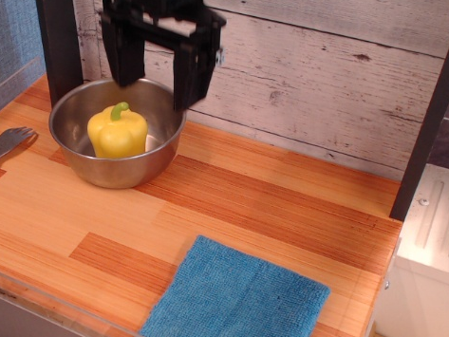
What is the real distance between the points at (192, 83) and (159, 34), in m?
0.041
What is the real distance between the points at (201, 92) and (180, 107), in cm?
2.2
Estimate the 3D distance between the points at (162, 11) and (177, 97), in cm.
5.6
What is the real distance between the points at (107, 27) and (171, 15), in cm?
5.7
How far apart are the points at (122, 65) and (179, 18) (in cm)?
7.1
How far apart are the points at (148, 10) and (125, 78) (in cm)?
6.6
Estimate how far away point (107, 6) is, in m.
0.405
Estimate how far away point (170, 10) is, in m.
0.367
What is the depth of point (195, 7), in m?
0.371
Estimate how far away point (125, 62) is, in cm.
41.6
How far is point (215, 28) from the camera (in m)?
0.356
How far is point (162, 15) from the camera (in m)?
0.365
